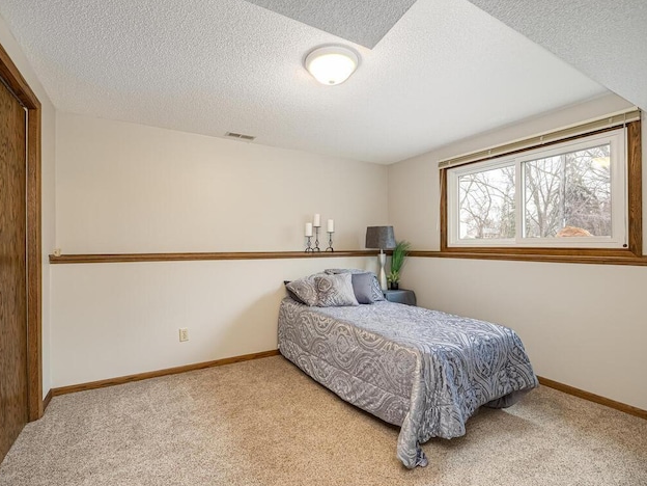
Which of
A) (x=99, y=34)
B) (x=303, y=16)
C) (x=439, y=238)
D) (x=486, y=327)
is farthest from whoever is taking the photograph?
(x=439, y=238)

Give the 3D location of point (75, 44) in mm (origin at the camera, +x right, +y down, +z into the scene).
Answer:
(-1315, -1051, 1741)

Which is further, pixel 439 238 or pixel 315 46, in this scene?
pixel 439 238

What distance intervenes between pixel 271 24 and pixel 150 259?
2146mm

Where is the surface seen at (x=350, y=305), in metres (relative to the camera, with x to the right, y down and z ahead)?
(0.26, 0.58, 3.03)

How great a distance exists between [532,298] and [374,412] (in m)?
1.69

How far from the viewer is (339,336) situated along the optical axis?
2415 millimetres

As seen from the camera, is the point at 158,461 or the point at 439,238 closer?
the point at 158,461

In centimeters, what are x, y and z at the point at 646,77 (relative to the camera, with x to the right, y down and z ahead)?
(163, -83, 164)

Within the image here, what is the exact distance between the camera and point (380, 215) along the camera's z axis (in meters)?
4.29

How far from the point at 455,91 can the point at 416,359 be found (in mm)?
1811

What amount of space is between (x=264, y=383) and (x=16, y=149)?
2275 mm

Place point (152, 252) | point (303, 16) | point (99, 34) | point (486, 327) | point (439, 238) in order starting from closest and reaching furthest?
1. point (303, 16)
2. point (99, 34)
3. point (486, 327)
4. point (152, 252)
5. point (439, 238)

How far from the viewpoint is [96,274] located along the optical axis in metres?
2.65

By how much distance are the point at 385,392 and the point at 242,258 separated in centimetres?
191

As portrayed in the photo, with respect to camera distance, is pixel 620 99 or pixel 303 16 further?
pixel 620 99

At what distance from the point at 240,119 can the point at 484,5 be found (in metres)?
2.09

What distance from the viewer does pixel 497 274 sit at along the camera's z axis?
9.76 feet

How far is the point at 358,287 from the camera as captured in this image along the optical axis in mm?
3232

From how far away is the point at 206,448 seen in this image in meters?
1.81

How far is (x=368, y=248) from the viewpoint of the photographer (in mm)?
3869

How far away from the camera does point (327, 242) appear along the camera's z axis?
12.7 ft

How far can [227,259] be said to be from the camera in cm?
319
